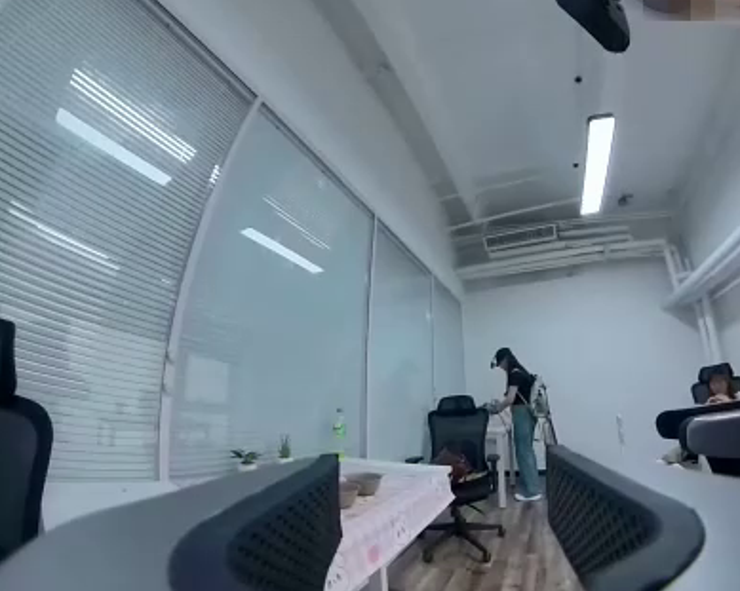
Depth check: is point (556,363) in front of point (208,270) from the camera's point of view? Return a boolean.
false

Depth check: is point (413,312) in front of the bowls at (364,481) from the camera's point of view? Return a boolean.
false

Depth check: is point (467,362) in front of point (240,403) from the camera's point of view? Return a boolean.
false

Depth check: is point (408,398) in front of point (295,445) from the camera's point of view? Return a boolean.
false

